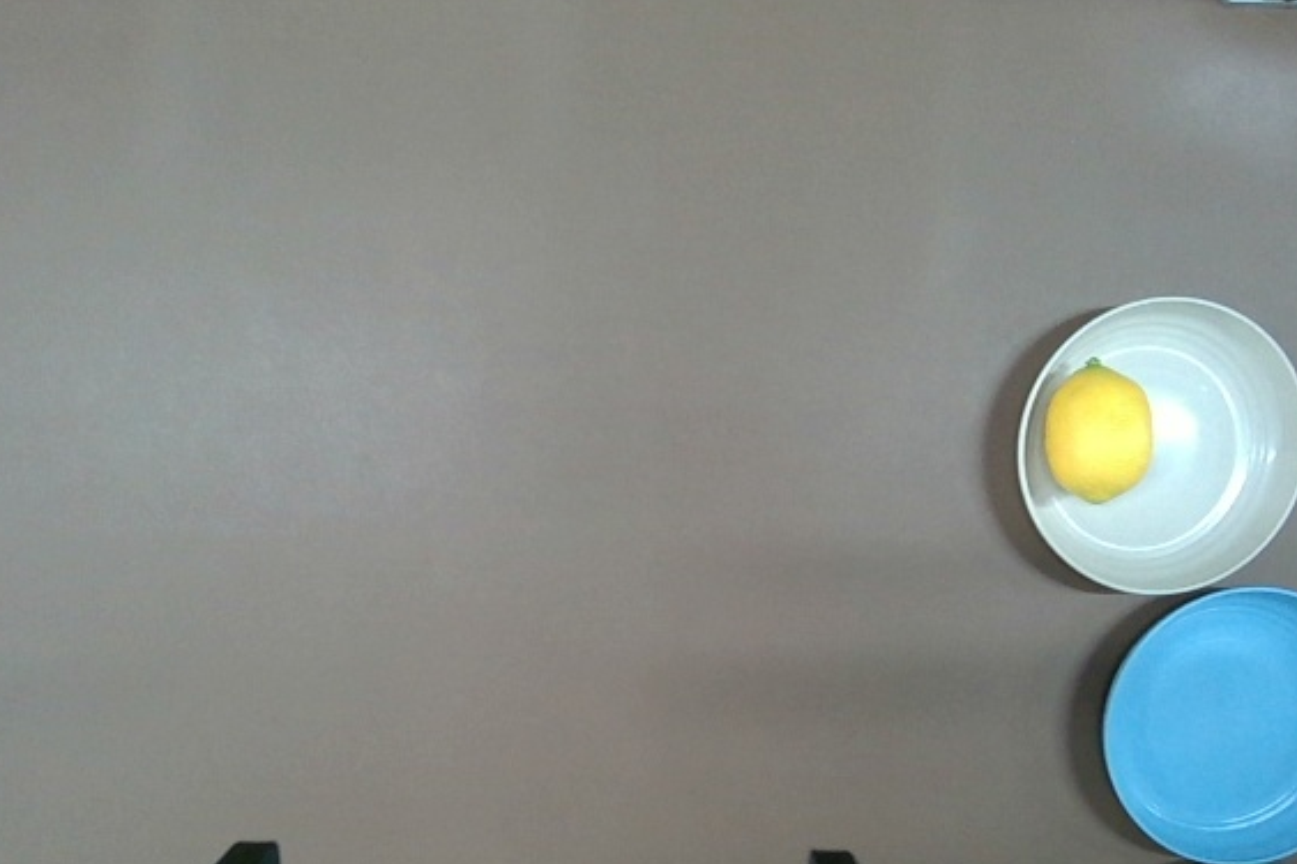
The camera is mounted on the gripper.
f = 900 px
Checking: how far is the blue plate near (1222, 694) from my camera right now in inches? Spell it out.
twenty-five inches
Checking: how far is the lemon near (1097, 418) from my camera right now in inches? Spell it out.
twenty-two inches
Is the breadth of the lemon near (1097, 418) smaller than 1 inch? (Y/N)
N
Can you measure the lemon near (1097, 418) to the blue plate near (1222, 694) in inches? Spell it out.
nine inches
